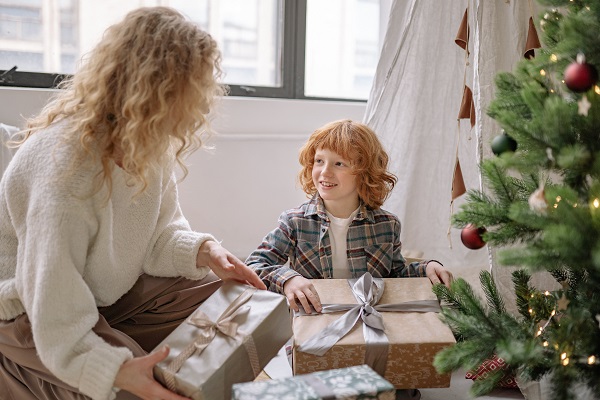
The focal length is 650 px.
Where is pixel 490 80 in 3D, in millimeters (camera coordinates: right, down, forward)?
(520, -326, 1782)

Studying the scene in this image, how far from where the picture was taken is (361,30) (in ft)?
9.53

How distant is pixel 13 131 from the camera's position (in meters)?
1.80

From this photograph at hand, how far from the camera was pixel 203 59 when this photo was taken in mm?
1328

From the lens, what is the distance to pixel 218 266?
150 cm

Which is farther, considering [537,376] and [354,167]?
[354,167]

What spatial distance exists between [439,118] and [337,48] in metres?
0.83

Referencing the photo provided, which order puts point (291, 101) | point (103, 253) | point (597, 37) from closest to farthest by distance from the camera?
point (597, 37)
point (103, 253)
point (291, 101)

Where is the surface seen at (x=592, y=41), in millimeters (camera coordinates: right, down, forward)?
(504, -273, 1125)

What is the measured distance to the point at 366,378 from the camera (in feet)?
3.87

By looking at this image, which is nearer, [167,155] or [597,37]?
[597,37]

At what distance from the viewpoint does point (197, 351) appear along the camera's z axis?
1.26 metres

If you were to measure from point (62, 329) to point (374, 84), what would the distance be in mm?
1315

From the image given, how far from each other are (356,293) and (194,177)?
0.95 meters

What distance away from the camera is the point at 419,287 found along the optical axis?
1679 mm

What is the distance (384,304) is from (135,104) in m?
0.76

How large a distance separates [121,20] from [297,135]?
126 centimetres

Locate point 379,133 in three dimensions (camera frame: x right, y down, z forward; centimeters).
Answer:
(27, -22, 221)

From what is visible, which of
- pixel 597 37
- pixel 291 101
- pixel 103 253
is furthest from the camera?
pixel 291 101

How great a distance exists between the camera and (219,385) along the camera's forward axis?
1.23 meters

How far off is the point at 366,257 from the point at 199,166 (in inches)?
31.5

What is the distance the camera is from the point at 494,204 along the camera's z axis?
1264 mm

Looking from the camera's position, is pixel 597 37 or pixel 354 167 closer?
pixel 597 37
